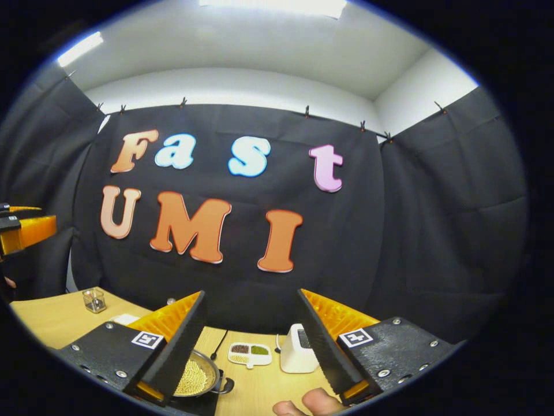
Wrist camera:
### Need depth of the spot at x=159, y=134 from the camera. Measure in centimetres.
77.5 cm

### Hey, which is nearer the camera, the divided dish seen at x=250, y=353 or the spot at x=182, y=185?
the divided dish seen at x=250, y=353

### Determine whether the spot at x=333, y=273 is positioned farther from the camera than the spot at x=378, y=135. Return a boolean.
false

### depth from camera for the spot at x=105, y=206
Measure in centimetres.
69.3 cm

